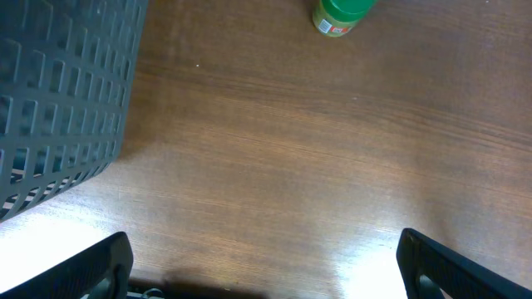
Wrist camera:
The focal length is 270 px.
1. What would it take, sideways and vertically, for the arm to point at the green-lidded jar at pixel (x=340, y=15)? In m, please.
Right by 0.094m, up by 0.076m
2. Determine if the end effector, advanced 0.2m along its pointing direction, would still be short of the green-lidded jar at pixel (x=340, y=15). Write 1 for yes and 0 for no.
1
